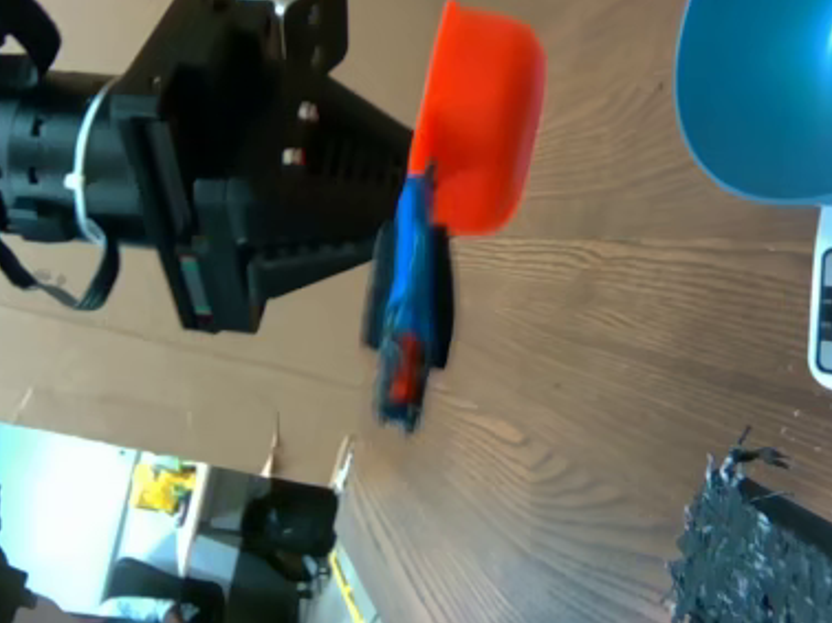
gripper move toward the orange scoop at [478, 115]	right: 3 cm; up: 3 cm; forward: 10 cm
